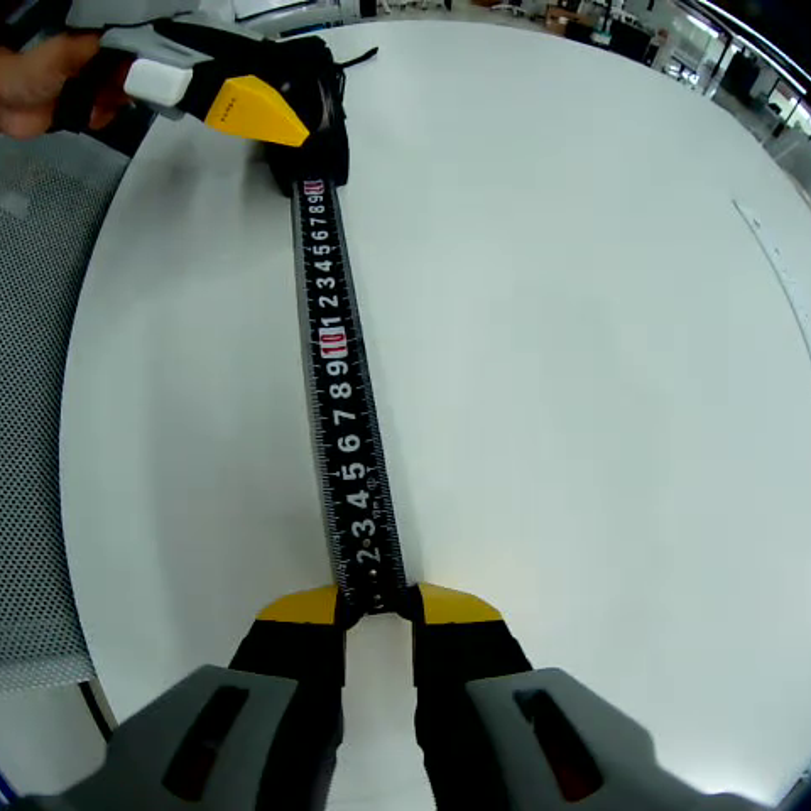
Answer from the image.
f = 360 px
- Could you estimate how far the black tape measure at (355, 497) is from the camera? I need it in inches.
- 4.6 in
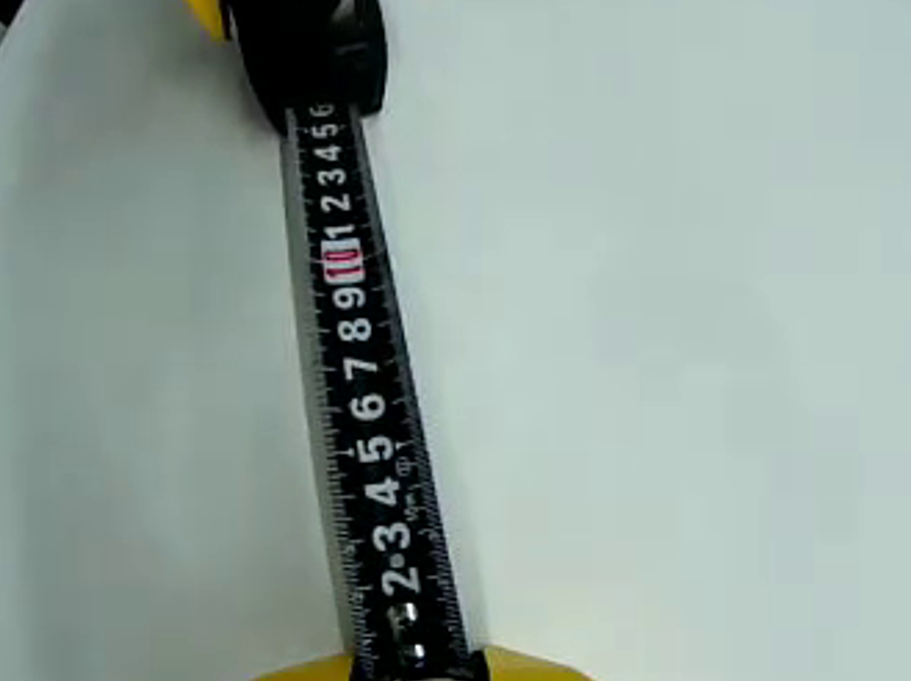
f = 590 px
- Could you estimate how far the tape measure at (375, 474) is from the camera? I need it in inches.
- 4.9 in
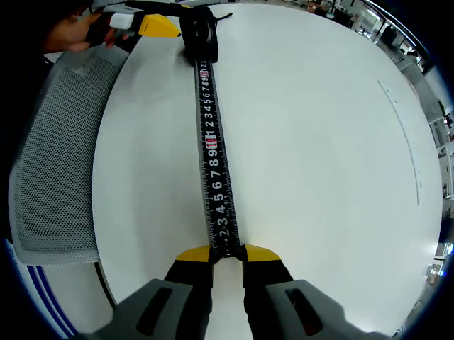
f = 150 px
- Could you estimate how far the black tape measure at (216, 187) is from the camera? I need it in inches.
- 4.7 in
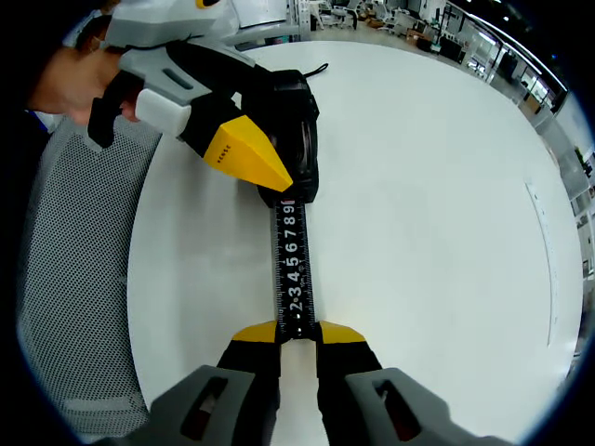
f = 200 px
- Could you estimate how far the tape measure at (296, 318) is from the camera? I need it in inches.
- 4.5 in
